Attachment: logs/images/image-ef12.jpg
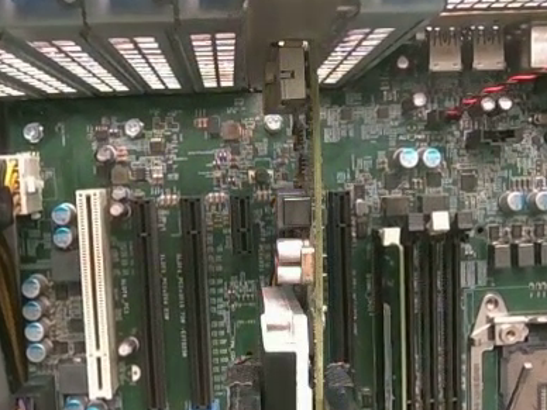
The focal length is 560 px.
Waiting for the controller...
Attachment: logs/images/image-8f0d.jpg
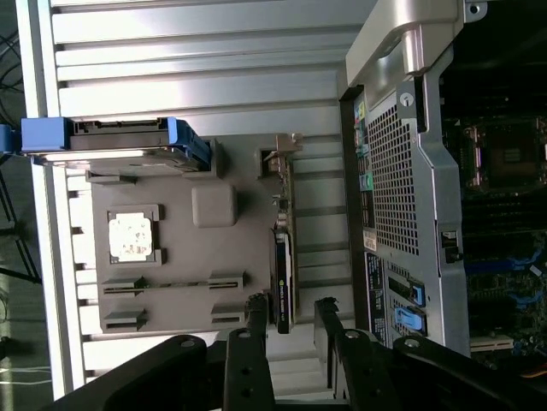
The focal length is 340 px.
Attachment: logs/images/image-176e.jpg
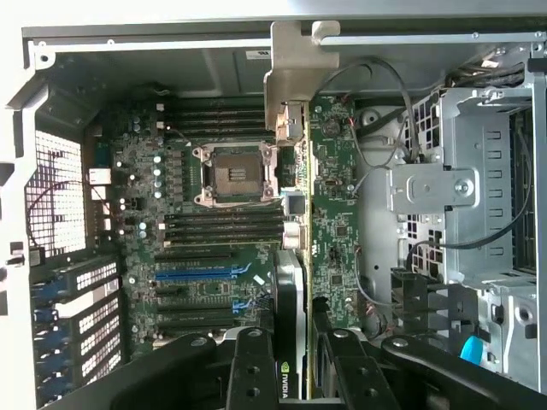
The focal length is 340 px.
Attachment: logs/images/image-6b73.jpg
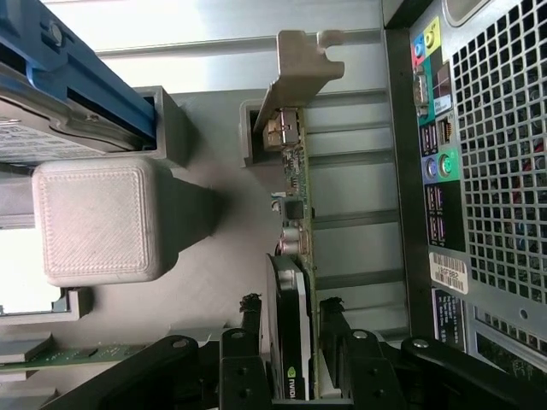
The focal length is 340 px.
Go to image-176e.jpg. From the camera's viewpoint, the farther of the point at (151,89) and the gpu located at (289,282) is the point at (151,89).
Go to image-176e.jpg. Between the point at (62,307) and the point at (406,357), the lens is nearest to the point at (406,357).
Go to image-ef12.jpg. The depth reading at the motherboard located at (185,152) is 23.4 centimetres.
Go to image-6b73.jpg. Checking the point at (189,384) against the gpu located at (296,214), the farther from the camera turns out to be the gpu located at (296,214).
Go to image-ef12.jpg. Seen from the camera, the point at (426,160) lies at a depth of 23.5 centimetres.
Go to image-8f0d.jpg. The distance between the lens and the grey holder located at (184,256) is 36.3 centimetres.
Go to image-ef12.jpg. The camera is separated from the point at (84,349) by 23.5 centimetres.
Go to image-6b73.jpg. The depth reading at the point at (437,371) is 9.0 centimetres.
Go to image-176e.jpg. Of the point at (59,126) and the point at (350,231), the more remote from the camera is the point at (350,231).
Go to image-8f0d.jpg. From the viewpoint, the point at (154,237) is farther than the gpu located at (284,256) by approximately 6.7 centimetres.
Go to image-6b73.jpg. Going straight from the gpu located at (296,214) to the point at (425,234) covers 10.4 centimetres.
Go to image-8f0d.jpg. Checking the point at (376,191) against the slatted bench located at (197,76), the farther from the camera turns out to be the slatted bench located at (197,76).
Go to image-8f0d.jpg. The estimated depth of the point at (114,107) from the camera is 36.6 centimetres.
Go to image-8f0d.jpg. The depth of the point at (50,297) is 36.9 centimetres.
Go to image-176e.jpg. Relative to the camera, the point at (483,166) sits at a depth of 33.1 centimetres.
